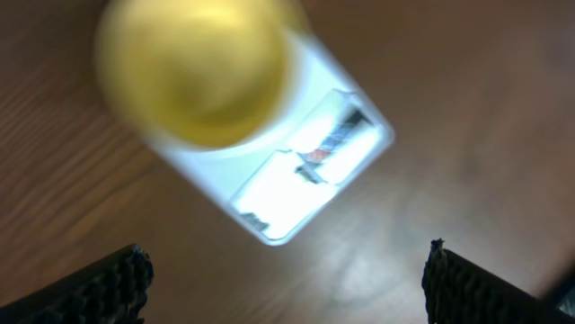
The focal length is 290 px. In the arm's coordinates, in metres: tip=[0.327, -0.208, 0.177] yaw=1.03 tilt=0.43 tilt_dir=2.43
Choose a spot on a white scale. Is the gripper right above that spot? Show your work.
White scale: pixel (272, 178)
Going straight down, the gripper lands at: (274, 192)
Gap right in the picture ≈ -0.001 m
Gap up in the picture ≈ 0.013 m
Picture right, in the arm's axes = (cos(yaw), sin(yaw)) = (cos(1.03), sin(1.03)) = (0.515, 0.857)
Picture up, in the arm's axes = (-sin(yaw), cos(yaw)) = (-0.857, 0.515)
Move = gap right · picture right + gap up · picture up = -0.001 · (0.515, 0.857) + 0.013 · (-0.857, 0.515) = (-0.012, 0.006) m
Goal = tip + move = (0.327, -0.208) + (-0.012, 0.006) = (0.315, -0.202) m
Distance to move = √((-0.012)² + 0.006²) = 0.013 m
Lined up (within 0.02 m)? 0.013 < 0.02, so yes
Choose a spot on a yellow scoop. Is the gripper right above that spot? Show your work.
Yellow scoop: pixel (194, 58)
Going straight down, the gripper lands at: (274, 192)
Gap right in the picture ≈ -0.062 m
Gap up in the picture ≈ 0.107 m
Picture right, in the arm's axes = (cos(yaw), sin(yaw)) = (cos(1.03), sin(1.03)) = (0.515, 0.857)
Picture up, in the arm's axes = (-sin(yaw), cos(yaw)) = (-0.857, 0.515)
Move = gap right · picture right + gap up · picture up = -0.062 · (0.515, 0.857) + 0.107 · (-0.857, 0.515) = (-0.124, 0.002) m
Goal = tip + move = (0.327, -0.208) + (-0.124, 0.002) = (0.203, -0.206) m
Distance to move = √((-0.124)² + 0.002²) = 0.124 m
Lined up (within 0.02 m)? 0.124 ≥ 0.02, so no
